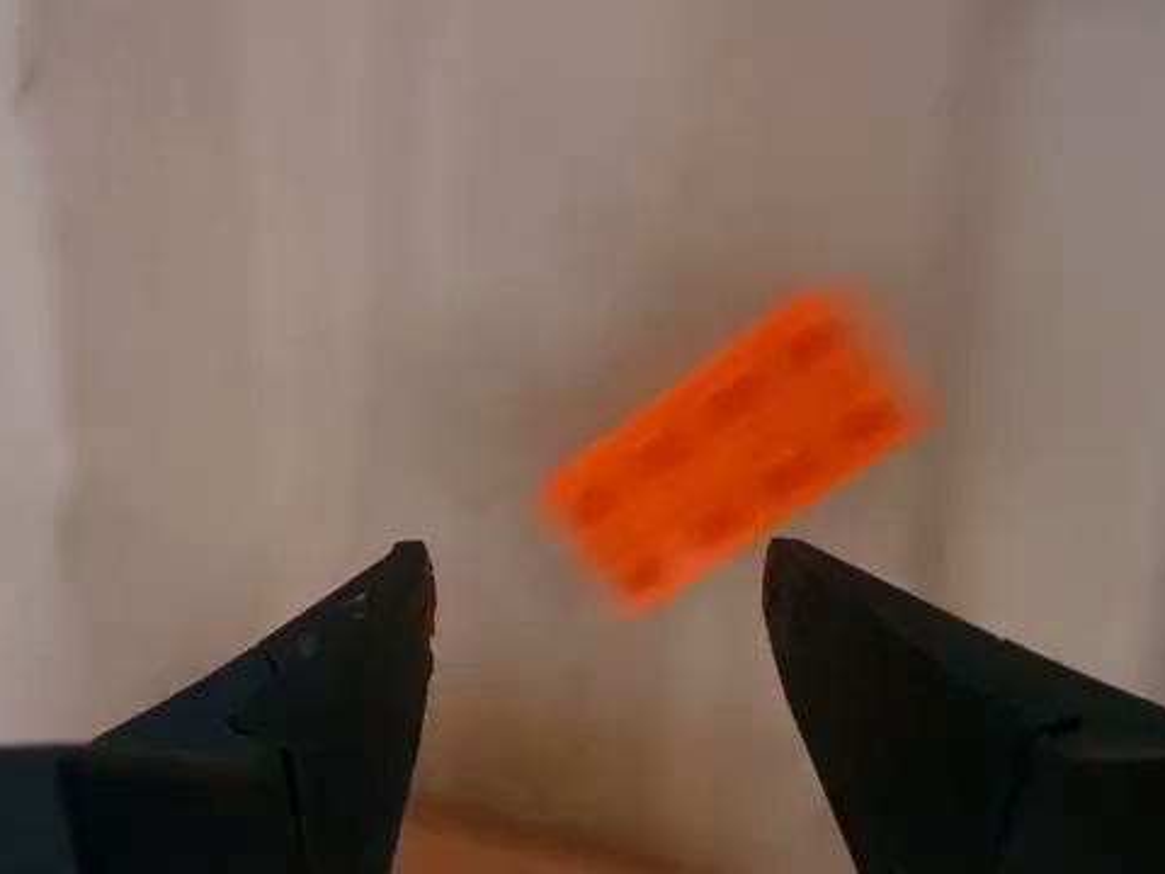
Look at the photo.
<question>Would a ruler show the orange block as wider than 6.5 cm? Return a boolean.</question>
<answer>False</answer>
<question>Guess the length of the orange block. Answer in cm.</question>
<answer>I'd say 6.3 cm.</answer>
